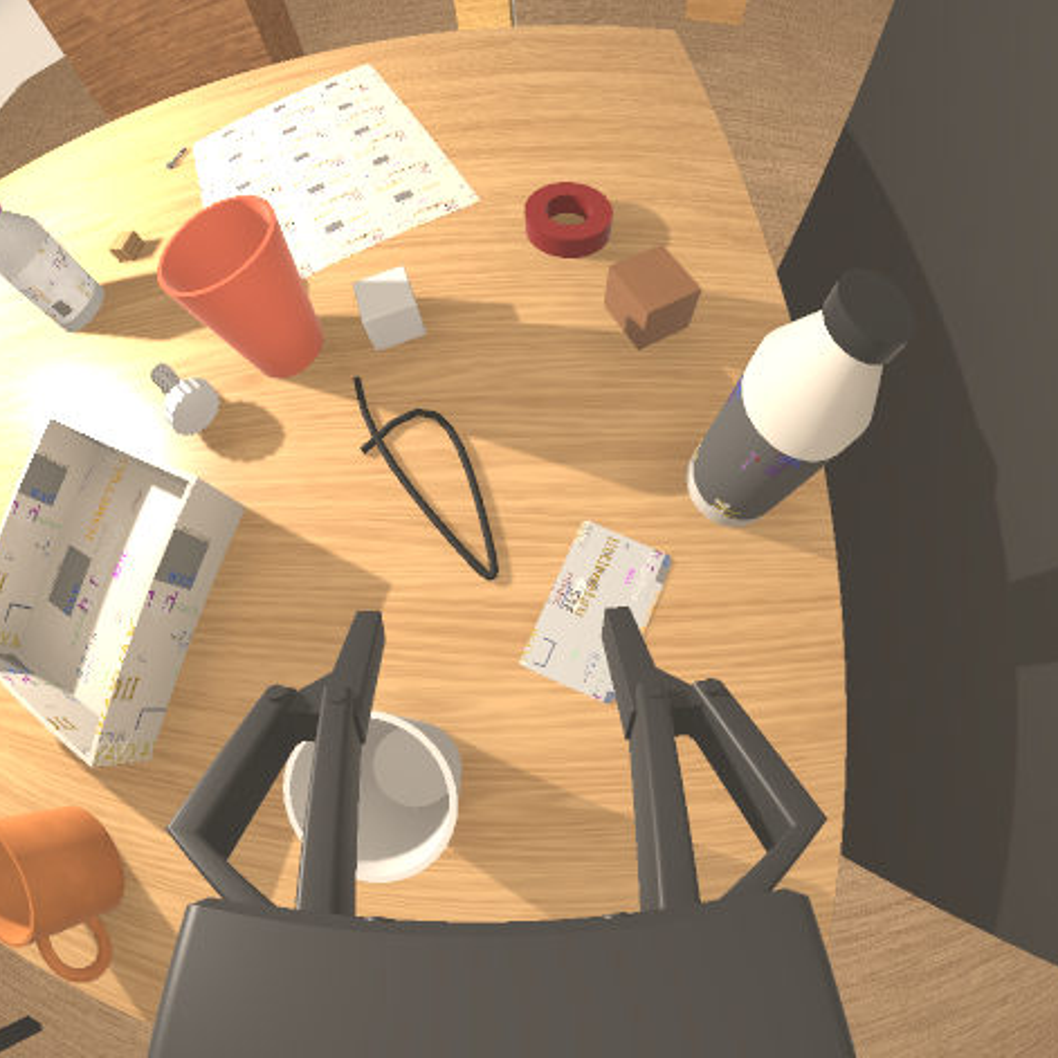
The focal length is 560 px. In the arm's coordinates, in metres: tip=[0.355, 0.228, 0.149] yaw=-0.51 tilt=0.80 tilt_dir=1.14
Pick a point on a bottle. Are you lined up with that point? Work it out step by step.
Bottle: at (800, 400)
Spot straight below the gripper: (517, 647)
Gap right in the picture ≈ 0.109 m
Gap up in the picture ≈ 0.073 m
Picture right, in the arm's axes = (cos(yaw), sin(yaw)) = (cos(-0.51), sin(-0.51)) = (0.873, -0.488)
Picture up, in the arm's axes = (-sin(yaw), cos(yaw)) = (0.488, 0.873)
Move = gap right × picture right + gap up × picture up = 0.109 × (0.873, -0.488) + 0.073 × (0.488, 0.873) = (0.131, 0.011) m
Goal = tip + move = (0.355, 0.228) + (0.131, 0.011) = (0.486, 0.239) m
Distance to move = √(0.131² + 0.011²) = 0.131 m
Lined up (within 0.02 m)? 0.131 ≥ 0.02, so no
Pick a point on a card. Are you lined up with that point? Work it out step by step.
Card: at (580, 603)
Spot straight below the gripper: (517, 647)
Gap right in the picture ≈ 0.034 m
Gap up in the picture ≈ 0.023 m
Picture right, in the arm's axes = (cos(yaw), sin(yaw)) = (cos(-0.51), sin(-0.51)) = (0.873, -0.488)
Picture up, in the arm's axes = (-sin(yaw), cos(yaw)) = (0.488, 0.873)
Move = gap right × picture right + gap up × picture up = 0.034 × (0.873, -0.488) + 0.023 × (0.488, 0.873) = (0.041, 0.003) m
Goal = tip + move = (0.355, 0.228) + (0.041, 0.003) = (0.396, 0.231) m
Distance to move = √(0.041² + 0.003²) = 0.041 m
Lined up (within 0.02 m)? 0.041 ≥ 0.02, so no
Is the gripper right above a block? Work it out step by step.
Block: at (650, 295)
Spot straight below the gripper: (517, 647)
Gap right in the picture ≈ 0.085 m
Gap up in the picture ≈ 0.188 m
Picture right, in the arm's axes = (cos(yaw), sin(yaw)) = (cos(-0.51), sin(-0.51)) = (0.873, -0.488)
Picture up, in the arm's axes = (-sin(yaw), cos(yaw)) = (0.488, 0.873)
Move = gap right × picture right + gap up × picture up = 0.085 × (0.873, -0.488) + 0.188 × (0.488, 0.873) = (0.166, 0.123) m
Goal = tip + move = (0.355, 0.228) + (0.166, 0.123) = (0.521, 0.351) m
Distance to move = √(0.166² + 0.123²) = 0.207 m
Lined up (within 0.02 m)? 0.207 ≥ 0.02, so no
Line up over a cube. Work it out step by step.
Cube: at (389, 308)
Spot straight below the gripper: (517, 647)
Gap right in the picture ≈ -0.068 m
Gap up in the picture ≈ 0.193 m
Picture right, in the arm's axes = (cos(yaw), sin(yaw)) = (cos(-0.51), sin(-0.51)) = (0.873, -0.488)
Picture up, in the arm's axes = (-sin(yaw), cos(yaw)) = (0.488, 0.873)
Move = gap right × picture right + gap up × picture up = -0.068 × (0.873, -0.488) + 0.193 × (0.488, 0.873) = (0.035, 0.202) m
Goal = tip + move = (0.355, 0.228) + (0.035, 0.202) = (0.390, 0.430) m
Distance to move = √(0.035² + 0.202²) = 0.205 m
Lined up before moving (within 0.02 m)? 0.205 ≥ 0.02, so no
